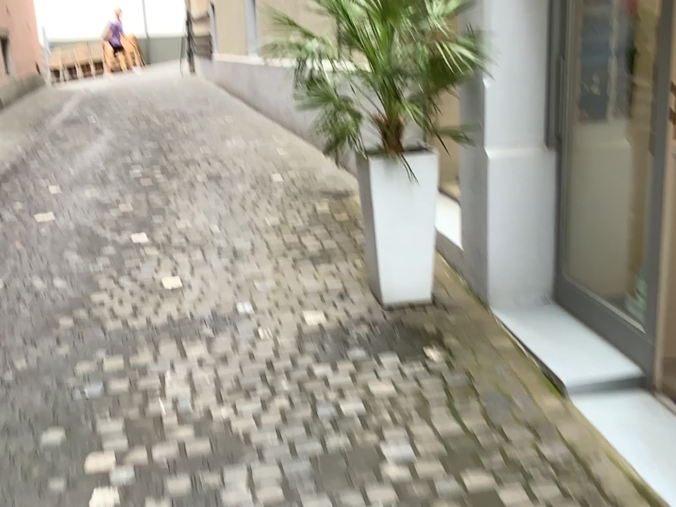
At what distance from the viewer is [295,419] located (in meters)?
2.71

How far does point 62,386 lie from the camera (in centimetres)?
301

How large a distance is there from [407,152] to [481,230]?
1.77 feet

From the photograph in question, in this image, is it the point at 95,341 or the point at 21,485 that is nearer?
the point at 21,485

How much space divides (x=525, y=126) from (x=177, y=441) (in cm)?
198

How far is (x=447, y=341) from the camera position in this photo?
3.29 metres

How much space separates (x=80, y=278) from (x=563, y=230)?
8.07 feet

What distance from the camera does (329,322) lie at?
347 centimetres

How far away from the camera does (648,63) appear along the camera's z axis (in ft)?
11.1

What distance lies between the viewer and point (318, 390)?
290 cm

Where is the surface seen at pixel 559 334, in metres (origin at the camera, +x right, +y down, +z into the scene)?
(0.91, 0.33, 3.29)

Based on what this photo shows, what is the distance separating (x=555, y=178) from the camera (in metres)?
3.50

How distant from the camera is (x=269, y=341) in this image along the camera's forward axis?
10.9ft

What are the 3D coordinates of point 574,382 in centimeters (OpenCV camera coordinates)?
(84, 46, 285)

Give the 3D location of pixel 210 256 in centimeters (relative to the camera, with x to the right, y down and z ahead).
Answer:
(-70, 2, 432)

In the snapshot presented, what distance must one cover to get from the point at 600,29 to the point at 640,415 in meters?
1.70

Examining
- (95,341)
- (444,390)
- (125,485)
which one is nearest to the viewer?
(125,485)

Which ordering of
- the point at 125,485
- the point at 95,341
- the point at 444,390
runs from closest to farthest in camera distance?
the point at 125,485
the point at 444,390
the point at 95,341

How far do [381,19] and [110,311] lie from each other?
6.00 feet

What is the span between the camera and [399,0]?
3182 mm

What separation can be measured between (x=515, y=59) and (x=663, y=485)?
189 cm
